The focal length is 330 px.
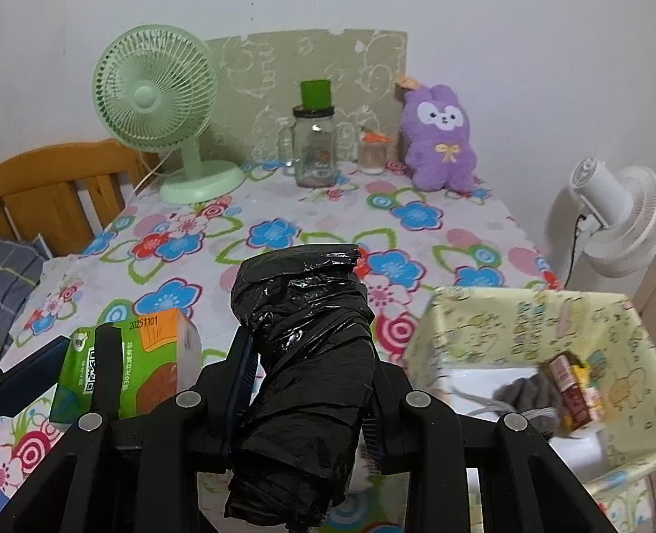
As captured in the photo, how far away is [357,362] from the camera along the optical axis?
88mm

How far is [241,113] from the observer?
624 millimetres

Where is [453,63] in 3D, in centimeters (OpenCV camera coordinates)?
(26.5, -40.8, 54.4)

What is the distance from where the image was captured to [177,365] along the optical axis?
114 millimetres

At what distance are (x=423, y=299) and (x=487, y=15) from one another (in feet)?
1.970

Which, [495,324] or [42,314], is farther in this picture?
[42,314]

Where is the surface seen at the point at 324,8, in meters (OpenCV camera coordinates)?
(0.004, -0.491, 0.490)

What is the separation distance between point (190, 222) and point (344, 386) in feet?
1.591

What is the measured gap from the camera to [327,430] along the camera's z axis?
69 mm

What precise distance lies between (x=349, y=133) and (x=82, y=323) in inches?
23.48

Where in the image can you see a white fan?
(618,216)

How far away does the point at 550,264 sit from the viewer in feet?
2.772

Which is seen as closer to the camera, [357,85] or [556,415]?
[556,415]

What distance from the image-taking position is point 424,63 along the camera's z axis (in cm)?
55.2

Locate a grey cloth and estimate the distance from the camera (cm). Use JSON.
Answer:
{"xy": [527, 393], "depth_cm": 21.0}

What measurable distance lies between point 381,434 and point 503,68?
75.0 centimetres

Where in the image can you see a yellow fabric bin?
(626,353)

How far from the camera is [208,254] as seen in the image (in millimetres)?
423

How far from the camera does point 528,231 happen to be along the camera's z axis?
0.782 meters

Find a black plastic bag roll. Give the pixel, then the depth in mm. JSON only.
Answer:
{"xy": [305, 369], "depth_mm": 85}

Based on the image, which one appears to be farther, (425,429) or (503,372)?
(503,372)
